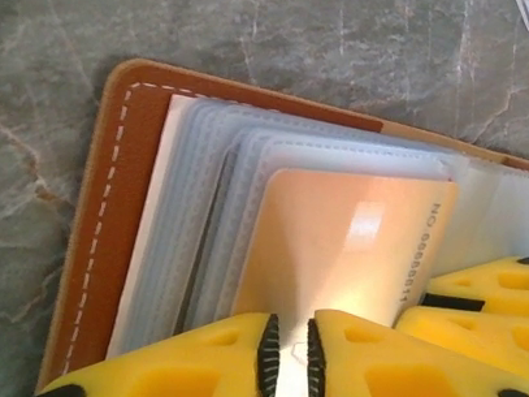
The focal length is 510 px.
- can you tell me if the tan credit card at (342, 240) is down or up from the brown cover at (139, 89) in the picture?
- down
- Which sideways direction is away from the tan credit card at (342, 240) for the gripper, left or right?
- left
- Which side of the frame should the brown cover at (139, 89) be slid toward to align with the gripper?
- right
